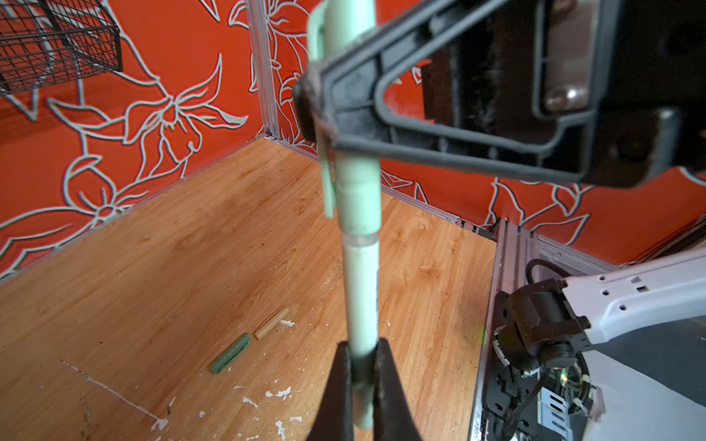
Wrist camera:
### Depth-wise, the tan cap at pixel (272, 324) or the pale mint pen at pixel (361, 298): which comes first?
The pale mint pen.

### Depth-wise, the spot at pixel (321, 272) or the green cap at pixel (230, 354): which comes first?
The green cap at pixel (230, 354).

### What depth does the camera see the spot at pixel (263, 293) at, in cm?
About 42.7 centimeters.

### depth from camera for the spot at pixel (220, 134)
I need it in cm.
About 68.0 centimeters.

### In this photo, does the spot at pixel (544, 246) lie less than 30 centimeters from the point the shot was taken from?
No.

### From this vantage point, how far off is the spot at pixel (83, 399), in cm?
About 30.8 centimeters.

